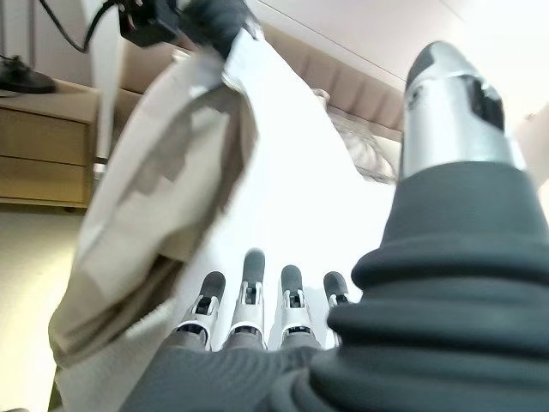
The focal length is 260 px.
Need depth of the point at (x=111, y=22) from the camera.
(A) 0.9 m
(B) 0.6 m
A
Distance of the point at (x=395, y=115) from the lens?
(A) 0.8 m
(B) 1.5 m
(C) 5.8 m
(D) 3.0 m
B
dist the point at (x=111, y=22) to the point at (x=395, y=115)?
(A) 1.4 m
(B) 4.3 m
(C) 2.5 m
A
